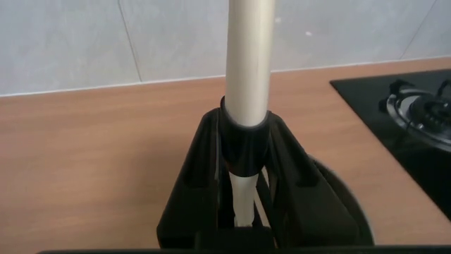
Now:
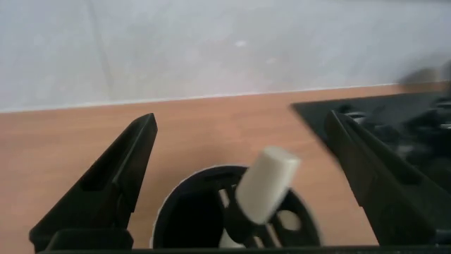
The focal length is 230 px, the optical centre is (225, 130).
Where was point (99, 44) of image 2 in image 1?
[126, 21]
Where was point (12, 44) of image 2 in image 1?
[45, 26]
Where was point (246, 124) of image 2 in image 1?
[281, 104]
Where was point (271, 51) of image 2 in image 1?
[311, 20]
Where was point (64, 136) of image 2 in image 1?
[95, 117]
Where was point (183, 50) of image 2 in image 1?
[212, 24]
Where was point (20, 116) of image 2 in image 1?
[57, 97]
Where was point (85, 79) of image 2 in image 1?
[115, 59]
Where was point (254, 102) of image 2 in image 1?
[289, 80]
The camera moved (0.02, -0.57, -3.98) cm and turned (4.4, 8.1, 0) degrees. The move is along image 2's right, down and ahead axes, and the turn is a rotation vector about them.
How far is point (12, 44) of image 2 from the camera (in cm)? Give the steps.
Match in image 1: (45, 26)
Lens distortion: too large to triangulate
Estimated depth ≈ 50.9 cm
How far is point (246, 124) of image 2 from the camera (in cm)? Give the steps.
Match in image 1: (281, 104)
Lens distortion: small
Corrected for the turn = (281, 104) rotated by (-4.4, -8.1, 0) degrees = (247, 122)
Shift in y = 122 - 124 = -2 px, too small to triangulate
Estimated depth ≈ 63.7 cm
